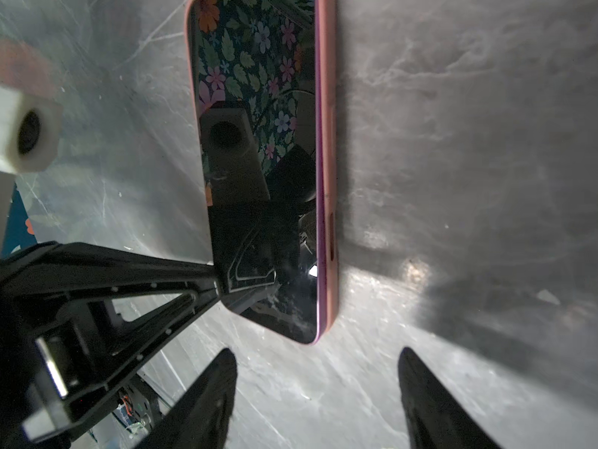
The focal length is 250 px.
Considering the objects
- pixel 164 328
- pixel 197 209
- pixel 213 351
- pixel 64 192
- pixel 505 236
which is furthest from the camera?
pixel 64 192

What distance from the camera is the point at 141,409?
0.35m

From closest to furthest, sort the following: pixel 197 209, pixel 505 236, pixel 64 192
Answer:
1. pixel 505 236
2. pixel 197 209
3. pixel 64 192

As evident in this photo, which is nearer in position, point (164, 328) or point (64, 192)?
point (164, 328)

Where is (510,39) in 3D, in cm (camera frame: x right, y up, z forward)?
(5.9, 4.9, 6.5)

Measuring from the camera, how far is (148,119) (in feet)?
0.57

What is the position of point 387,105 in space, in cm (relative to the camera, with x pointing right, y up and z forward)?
(3.2, 4.0, 8.8)

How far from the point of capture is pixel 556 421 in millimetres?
86

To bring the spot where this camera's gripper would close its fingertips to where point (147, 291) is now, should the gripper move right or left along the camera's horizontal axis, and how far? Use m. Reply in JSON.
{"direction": "left", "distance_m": 0.079}

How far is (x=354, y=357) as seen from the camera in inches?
5.15

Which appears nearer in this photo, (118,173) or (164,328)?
(164,328)

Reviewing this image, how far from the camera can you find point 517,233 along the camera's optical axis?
7.7cm

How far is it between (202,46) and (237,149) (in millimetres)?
43

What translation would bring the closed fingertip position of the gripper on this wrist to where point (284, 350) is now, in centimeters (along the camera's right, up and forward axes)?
(-1.3, -2.7, 6.7)

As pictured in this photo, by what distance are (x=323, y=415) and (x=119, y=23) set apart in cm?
26.5

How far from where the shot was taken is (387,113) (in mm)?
89

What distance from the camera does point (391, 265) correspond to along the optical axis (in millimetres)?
105

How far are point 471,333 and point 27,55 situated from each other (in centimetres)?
41.9

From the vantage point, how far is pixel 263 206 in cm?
11.7

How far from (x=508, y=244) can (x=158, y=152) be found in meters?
0.20

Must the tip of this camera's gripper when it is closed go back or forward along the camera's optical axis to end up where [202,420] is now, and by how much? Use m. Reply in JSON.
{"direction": "back", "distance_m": 0.022}

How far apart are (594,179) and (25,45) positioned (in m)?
0.42

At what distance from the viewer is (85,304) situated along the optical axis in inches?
4.86

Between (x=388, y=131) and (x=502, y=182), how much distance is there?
4.0 centimetres

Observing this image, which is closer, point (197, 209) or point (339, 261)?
point (339, 261)

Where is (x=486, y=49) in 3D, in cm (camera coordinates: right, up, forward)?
(5.5, 4.8, 6.9)

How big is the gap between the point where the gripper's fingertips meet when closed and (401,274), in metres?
0.05
